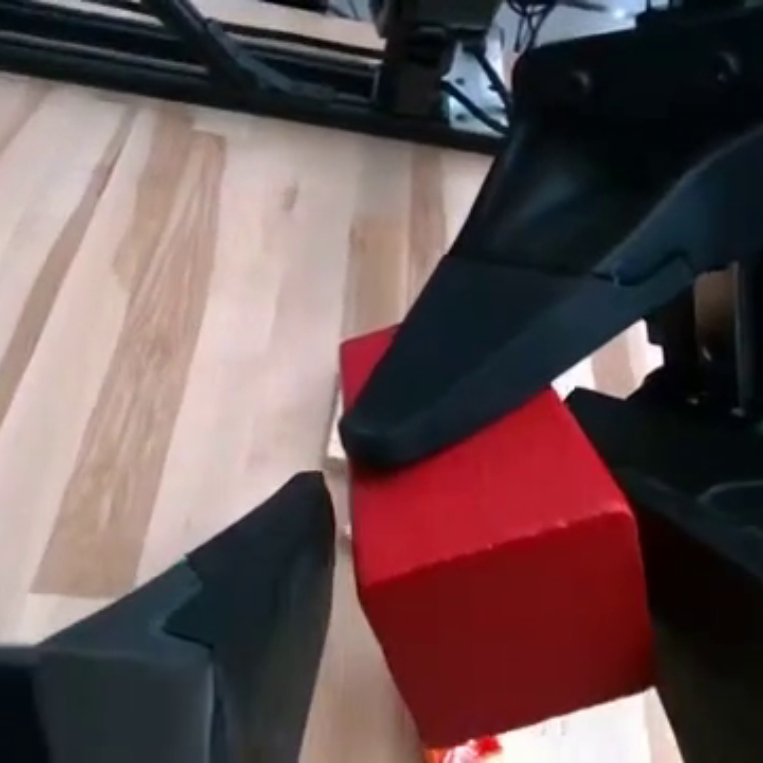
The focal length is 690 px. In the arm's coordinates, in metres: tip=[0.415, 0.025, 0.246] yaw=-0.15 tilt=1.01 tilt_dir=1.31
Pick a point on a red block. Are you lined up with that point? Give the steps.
Red block: pixel (497, 547)
Where the gripper would land, going straight down: (485, 504)
Offset right in the picture ≈ -0.007 m
Offset up in the picture ≈ -0.020 m
Picture right, in the arm's axes = (cos(yaw), sin(yaw)) = (cos(-0.15), sin(-0.15)) = (0.989, -0.149)
Picture up, in the arm's axes = (-sin(yaw), cos(yaw)) = (0.149, 0.989)
Move = offset right × picture right + offset up × picture up = -0.007 × (0.989, -0.149) + (-0.020) × (0.149, 0.989) = (-0.010, -0.019) m
Target = tip + move = (0.415, 0.025) + (-0.010, -0.019) = (0.405, 0.006) m
Distance to move = √((-0.010)² + (-0.019)²) = 0.021 m
Lined up (within 0.02 m)? 0.021 ≥ 0.02, so no
